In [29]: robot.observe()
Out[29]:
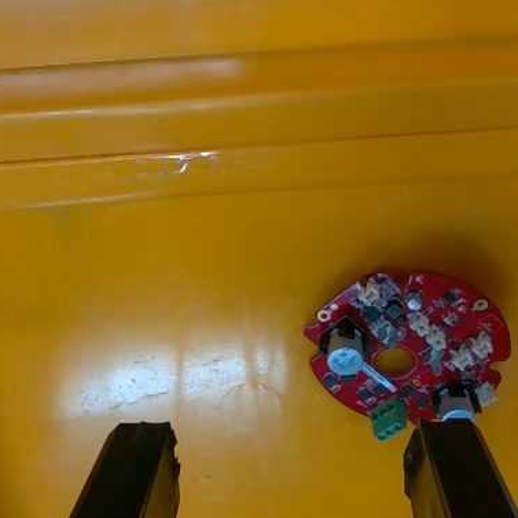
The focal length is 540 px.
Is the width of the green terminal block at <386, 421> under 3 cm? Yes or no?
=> yes
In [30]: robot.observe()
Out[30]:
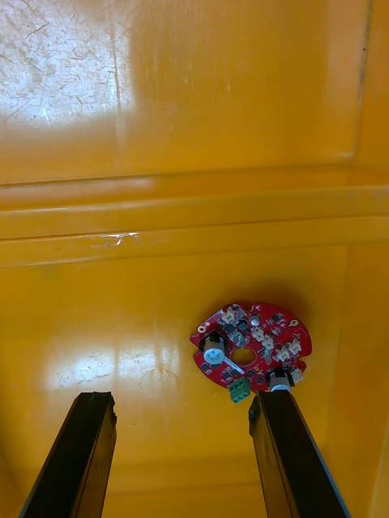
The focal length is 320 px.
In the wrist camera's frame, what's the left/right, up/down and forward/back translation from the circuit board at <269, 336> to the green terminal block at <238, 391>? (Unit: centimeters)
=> 2 cm to the left / 5 cm down / 1 cm forward
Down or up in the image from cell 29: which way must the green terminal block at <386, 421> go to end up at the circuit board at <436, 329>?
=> up
